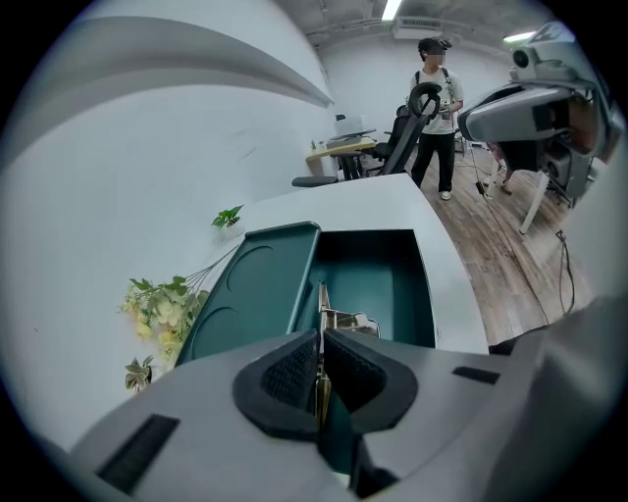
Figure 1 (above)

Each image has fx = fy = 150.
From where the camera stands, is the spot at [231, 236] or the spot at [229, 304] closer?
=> Looks like the spot at [229, 304].
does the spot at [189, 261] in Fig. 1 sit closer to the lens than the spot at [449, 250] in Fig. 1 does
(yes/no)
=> No
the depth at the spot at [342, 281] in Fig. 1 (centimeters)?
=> That's 20.8 centimeters.
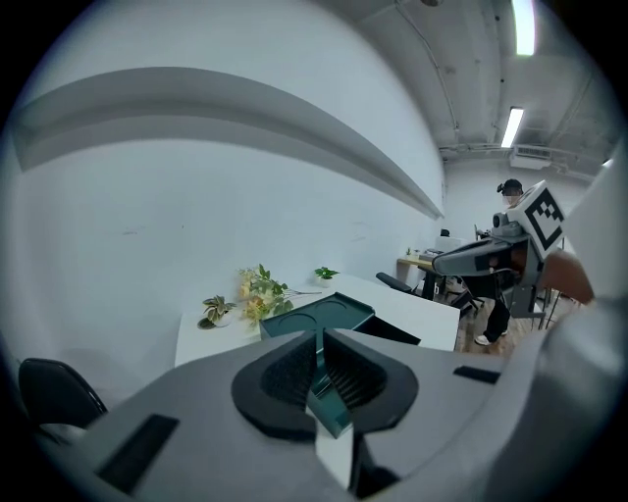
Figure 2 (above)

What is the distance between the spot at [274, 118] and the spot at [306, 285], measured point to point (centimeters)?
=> About 74.5 centimeters apart.
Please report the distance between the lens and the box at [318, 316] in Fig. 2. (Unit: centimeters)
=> Roughly 33.9 centimeters.
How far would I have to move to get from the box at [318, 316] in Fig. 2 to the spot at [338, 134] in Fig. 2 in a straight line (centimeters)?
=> That's roughly 76.7 centimeters.
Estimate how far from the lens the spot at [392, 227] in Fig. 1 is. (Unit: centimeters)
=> It's about 26.1 centimeters away.
